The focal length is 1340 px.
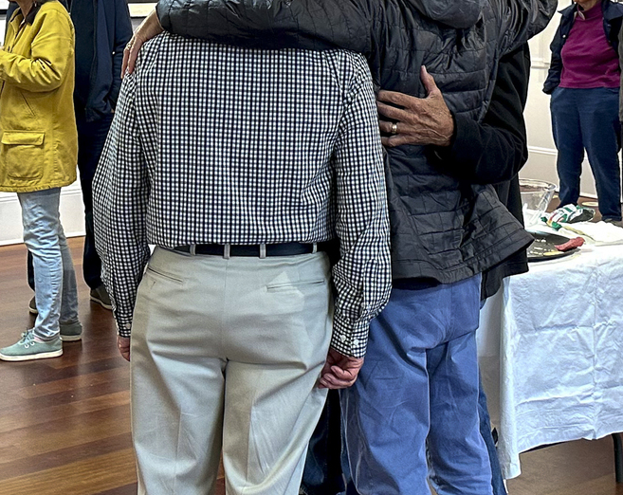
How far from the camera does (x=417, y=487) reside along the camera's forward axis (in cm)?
313

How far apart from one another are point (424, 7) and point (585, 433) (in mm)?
2012

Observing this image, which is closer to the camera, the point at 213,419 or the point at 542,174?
the point at 213,419

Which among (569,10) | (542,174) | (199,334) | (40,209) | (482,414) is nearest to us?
(199,334)

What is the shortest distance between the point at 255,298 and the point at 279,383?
0.21 m

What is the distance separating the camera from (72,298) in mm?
6725

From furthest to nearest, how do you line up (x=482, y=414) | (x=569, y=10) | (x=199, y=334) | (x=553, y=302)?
(x=569, y=10)
(x=553, y=302)
(x=482, y=414)
(x=199, y=334)

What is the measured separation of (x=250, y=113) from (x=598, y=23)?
20.7 ft

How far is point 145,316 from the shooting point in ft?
9.62

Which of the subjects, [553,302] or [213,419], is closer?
[213,419]

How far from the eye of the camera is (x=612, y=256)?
14.5 feet

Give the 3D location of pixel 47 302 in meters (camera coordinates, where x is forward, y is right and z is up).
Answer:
(6.32, -1.25, -0.26)

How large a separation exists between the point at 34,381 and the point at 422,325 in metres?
3.25

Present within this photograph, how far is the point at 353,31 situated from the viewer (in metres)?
2.86

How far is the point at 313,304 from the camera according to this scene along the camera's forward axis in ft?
9.54

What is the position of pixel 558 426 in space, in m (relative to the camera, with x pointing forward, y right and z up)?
(4.37, 0.80, -0.58)

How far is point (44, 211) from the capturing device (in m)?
6.15

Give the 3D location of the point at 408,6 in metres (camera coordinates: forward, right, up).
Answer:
(2.95, 0.21, 0.53)

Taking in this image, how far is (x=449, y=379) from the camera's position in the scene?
10.6 ft

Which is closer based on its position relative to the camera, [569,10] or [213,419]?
[213,419]

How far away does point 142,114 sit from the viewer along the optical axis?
287cm

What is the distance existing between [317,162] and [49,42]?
3460 mm

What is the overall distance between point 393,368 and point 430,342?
0.35ft
